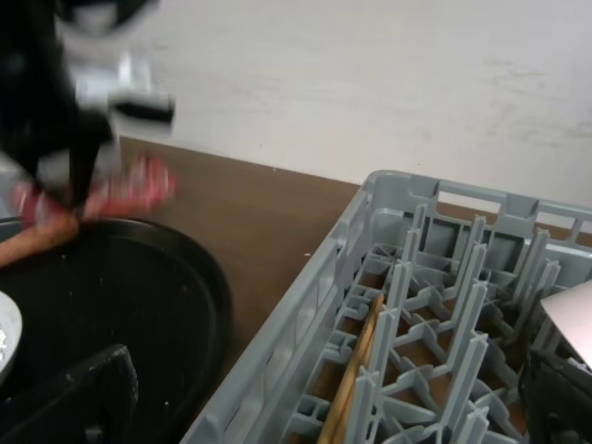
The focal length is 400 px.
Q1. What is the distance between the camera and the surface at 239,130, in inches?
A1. Depth: 27.2 inches.

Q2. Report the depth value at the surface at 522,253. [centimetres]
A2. It's roughly 39.7 centimetres from the lens.

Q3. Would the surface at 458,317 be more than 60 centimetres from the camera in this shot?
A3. No.

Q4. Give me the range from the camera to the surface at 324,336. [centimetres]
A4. The depth is 30.3 centimetres.

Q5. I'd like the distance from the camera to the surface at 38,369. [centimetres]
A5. Estimated at 30.6 centimetres.

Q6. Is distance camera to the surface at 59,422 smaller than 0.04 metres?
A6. No.

